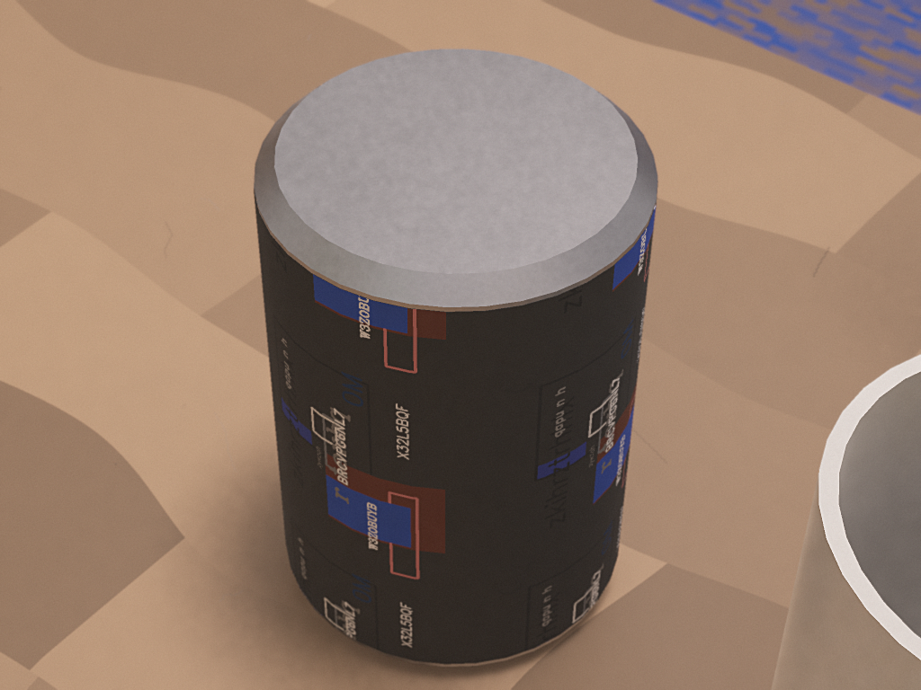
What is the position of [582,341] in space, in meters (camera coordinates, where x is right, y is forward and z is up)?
(0.022, 0.321, 0.001)

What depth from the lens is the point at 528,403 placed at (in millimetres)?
325

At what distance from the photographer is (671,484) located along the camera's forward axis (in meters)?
0.42

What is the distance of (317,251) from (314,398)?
0.04m

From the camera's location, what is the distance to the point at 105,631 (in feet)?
1.27

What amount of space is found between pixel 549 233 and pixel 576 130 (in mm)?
30

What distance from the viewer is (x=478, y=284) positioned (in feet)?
1.00

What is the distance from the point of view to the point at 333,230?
0.31m

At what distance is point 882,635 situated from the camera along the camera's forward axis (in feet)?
0.84

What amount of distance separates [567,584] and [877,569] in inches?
2.70

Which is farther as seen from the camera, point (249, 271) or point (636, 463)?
point (249, 271)

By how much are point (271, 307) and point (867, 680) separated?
0.432ft

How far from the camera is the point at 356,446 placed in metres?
0.34

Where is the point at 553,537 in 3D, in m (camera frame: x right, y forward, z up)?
(0.018, 0.356, -0.038)

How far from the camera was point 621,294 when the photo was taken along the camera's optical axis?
323 mm

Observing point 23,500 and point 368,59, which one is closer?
point 23,500

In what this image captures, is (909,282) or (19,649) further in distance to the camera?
(909,282)
